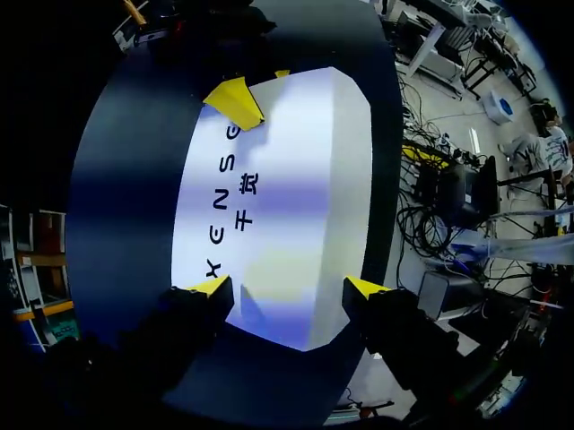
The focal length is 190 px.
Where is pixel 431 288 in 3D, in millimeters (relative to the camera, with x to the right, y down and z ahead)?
(712, 390, 682)

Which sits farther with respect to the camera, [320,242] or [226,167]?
[226,167]

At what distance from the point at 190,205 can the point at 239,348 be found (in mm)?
179

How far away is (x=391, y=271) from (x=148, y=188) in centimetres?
98.6

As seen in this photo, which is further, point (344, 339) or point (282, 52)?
point (282, 52)

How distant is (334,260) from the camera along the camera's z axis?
103 millimetres

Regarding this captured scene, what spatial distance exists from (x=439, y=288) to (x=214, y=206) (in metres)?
0.988

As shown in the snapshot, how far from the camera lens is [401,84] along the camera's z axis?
977 millimetres

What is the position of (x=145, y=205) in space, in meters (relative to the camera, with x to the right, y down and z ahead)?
(-0.190, -0.007, 0.201)

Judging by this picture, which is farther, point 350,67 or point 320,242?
point 350,67

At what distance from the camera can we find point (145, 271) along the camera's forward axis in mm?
195

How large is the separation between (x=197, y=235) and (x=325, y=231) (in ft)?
0.344

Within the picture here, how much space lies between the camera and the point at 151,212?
0.654 ft

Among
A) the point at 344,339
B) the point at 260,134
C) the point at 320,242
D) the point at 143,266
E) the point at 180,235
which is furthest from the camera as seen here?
the point at 143,266

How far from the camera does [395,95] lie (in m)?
0.198

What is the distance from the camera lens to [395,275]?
805 mm

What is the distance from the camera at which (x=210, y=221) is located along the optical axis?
137mm

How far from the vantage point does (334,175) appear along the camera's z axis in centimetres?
10.0

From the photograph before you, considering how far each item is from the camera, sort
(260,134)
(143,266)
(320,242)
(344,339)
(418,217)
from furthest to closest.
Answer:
(418,217)
(143,266)
(344,339)
(260,134)
(320,242)

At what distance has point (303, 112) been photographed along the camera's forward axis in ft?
0.353

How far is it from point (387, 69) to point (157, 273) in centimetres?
44.1

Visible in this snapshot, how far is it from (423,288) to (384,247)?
911 millimetres

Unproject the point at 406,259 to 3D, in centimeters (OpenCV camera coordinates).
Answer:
(59.8, 24.7, 80.3)
